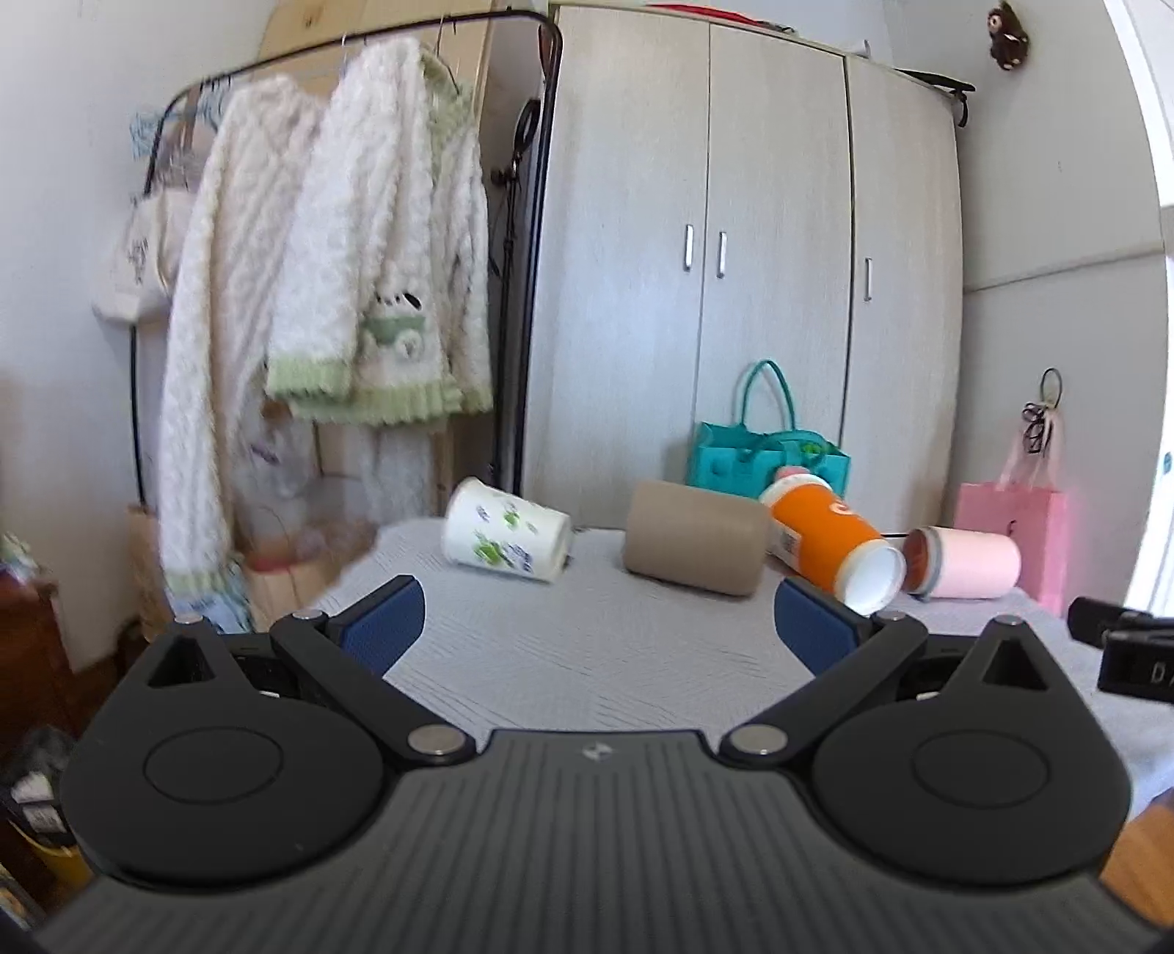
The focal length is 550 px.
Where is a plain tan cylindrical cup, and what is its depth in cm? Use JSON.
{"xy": [687, 534], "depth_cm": 38.8}
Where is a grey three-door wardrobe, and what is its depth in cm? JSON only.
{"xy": [748, 194], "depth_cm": 104.1}
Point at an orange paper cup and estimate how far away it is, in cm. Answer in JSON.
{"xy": [821, 538], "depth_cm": 40.1}
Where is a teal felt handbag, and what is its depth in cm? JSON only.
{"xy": [735, 461], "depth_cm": 92.1}
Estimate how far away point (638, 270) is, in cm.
105.7
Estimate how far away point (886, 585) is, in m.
0.370
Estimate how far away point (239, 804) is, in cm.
4.0
